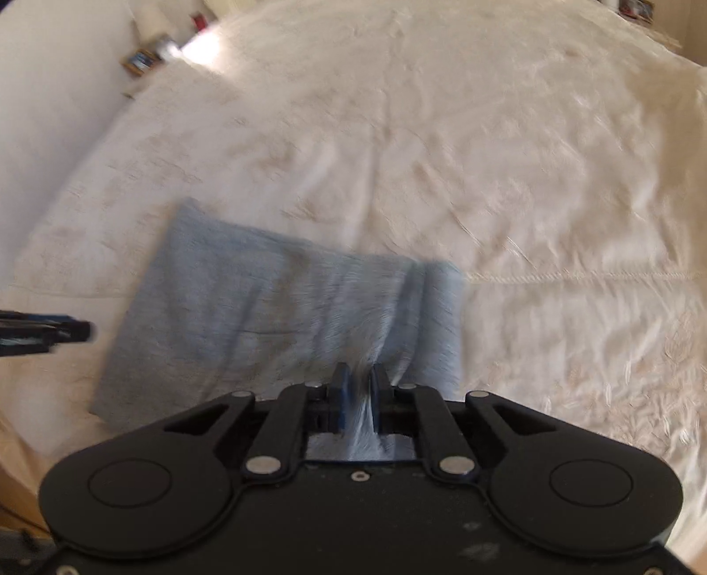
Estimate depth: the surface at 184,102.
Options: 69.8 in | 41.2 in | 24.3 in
24.3 in
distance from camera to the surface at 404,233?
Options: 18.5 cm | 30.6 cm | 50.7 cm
30.6 cm
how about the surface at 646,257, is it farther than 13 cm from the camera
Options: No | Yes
Yes
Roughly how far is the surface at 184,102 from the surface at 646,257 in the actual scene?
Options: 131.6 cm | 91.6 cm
91.6 cm
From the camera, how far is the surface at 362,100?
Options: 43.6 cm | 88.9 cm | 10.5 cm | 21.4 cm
43.6 cm
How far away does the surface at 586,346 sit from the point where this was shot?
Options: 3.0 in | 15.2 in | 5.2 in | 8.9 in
8.9 in
